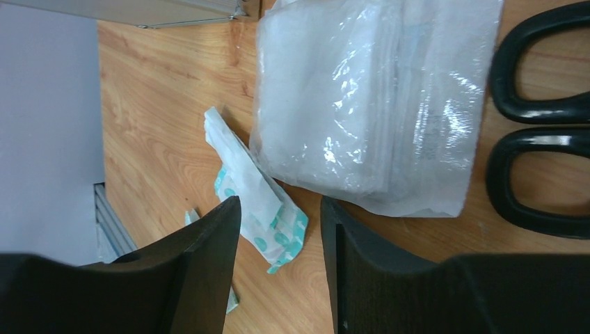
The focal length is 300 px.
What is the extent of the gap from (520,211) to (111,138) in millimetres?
466

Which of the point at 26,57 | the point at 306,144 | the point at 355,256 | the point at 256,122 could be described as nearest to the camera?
the point at 355,256

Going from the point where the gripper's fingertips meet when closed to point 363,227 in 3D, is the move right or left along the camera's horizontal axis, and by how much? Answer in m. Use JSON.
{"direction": "right", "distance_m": 0.030}

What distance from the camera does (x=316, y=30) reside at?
0.125 meters

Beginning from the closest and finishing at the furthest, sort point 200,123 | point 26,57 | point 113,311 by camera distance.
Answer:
point 113,311, point 200,123, point 26,57

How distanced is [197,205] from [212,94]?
0.322ft

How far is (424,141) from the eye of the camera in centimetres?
11.0

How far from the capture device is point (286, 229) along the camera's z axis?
0.172 metres

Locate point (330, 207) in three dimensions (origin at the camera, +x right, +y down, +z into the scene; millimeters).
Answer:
(16, 18, 127)

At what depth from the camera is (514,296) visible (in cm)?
3.1

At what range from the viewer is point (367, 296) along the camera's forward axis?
0.062 metres

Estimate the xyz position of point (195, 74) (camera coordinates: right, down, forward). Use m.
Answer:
(-0.074, -0.069, 0.229)

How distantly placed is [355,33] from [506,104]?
0.056 meters

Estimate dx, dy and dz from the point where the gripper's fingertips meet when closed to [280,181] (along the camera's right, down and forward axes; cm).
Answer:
(-0.1, -1.0, 2.1)

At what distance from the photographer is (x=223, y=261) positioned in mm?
115

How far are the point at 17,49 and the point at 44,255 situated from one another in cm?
34.6

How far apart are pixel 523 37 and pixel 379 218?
0.266 ft

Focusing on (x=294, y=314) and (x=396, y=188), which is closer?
(x=396, y=188)

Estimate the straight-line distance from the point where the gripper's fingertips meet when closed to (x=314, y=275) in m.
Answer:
0.049

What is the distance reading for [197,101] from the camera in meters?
0.232

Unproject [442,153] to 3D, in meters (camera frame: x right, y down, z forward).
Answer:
(0.054, -0.004, 0.107)

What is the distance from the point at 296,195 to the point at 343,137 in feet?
0.182

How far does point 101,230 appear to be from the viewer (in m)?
0.535

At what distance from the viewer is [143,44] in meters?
0.293

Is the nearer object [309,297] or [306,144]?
[306,144]

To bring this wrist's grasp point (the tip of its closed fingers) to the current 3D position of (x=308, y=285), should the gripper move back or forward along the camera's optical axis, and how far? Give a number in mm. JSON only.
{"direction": "forward", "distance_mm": 22}

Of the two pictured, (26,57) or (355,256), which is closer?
(355,256)
